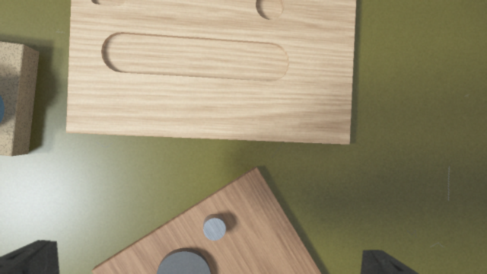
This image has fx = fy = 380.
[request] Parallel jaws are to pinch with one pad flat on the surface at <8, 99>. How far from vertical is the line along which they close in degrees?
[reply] 0
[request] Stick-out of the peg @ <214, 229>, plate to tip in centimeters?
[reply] 1.2
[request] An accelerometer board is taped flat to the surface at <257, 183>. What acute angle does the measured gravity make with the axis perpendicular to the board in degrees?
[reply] 0
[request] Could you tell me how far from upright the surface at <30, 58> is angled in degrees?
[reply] 0
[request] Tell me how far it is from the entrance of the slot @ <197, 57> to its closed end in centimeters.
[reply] 0.5
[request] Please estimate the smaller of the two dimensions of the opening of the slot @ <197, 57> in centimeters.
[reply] 2.4
